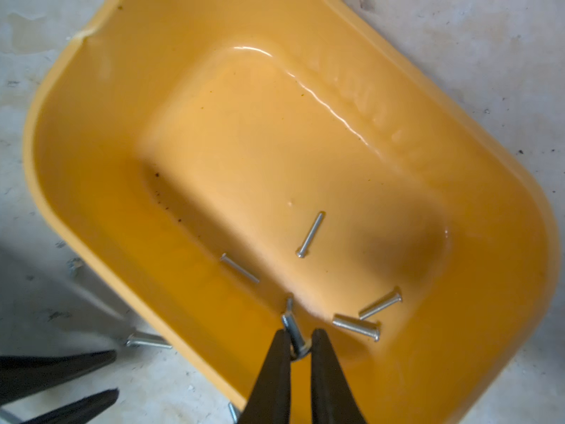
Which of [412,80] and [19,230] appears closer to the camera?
[412,80]

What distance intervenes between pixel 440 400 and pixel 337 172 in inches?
5.13

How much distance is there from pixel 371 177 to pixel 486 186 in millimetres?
64

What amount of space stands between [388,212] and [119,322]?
0.705ft

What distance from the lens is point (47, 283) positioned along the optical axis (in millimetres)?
187

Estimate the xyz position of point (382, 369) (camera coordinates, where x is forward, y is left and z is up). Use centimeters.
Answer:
(15.6, -6.6, -9.7)

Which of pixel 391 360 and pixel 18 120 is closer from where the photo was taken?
pixel 391 360

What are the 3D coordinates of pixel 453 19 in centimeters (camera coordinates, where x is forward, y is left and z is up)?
(16.6, -12.3, 12.9)

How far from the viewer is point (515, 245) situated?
0.119m

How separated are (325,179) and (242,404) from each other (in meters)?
0.129

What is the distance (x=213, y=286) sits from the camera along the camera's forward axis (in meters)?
0.156

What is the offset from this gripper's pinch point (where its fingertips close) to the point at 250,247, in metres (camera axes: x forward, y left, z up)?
(0.078, 0.026, 0.026)

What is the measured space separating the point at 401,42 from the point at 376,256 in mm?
145

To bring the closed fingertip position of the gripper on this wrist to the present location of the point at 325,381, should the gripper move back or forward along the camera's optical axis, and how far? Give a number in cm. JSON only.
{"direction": "back", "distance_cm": 2.8}

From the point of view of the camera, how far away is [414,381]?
0.133 metres

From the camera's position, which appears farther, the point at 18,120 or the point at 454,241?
the point at 18,120

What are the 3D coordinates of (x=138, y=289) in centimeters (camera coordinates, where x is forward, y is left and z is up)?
(11.5, 6.9, -3.5)

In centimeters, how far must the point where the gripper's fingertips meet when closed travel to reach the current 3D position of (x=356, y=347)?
9.8

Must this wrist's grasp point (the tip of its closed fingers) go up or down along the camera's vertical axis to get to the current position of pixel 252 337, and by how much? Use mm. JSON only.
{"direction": "down", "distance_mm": 21}

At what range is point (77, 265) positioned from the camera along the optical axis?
7.25 inches

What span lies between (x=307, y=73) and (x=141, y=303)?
161 mm

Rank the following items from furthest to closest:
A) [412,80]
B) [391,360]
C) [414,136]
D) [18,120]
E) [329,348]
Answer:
[18,120], [391,360], [414,136], [412,80], [329,348]

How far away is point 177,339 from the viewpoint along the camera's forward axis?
11.2 centimetres

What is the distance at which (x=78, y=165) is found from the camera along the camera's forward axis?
0.425ft

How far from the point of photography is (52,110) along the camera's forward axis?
114 mm

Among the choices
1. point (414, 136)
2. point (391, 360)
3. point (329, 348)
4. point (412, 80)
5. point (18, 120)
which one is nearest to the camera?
point (329, 348)

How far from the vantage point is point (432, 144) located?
0.408 ft
